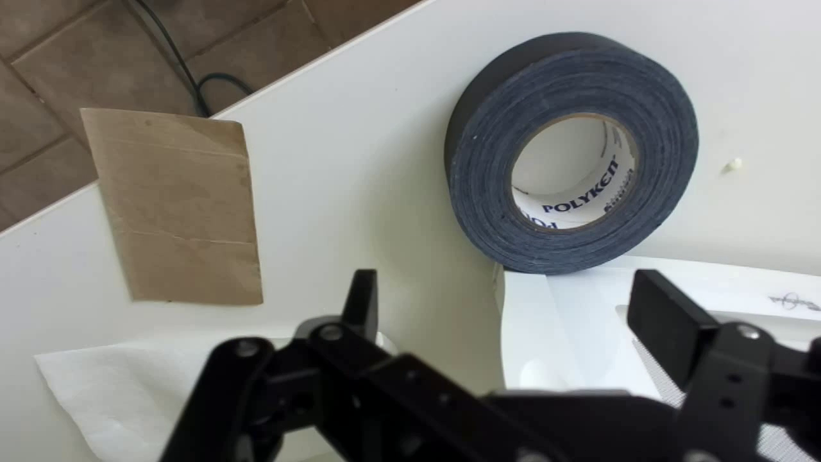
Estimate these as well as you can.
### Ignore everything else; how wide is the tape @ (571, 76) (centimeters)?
approx. 15.6 centimetres

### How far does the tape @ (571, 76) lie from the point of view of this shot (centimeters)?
approx. 26.0 centimetres

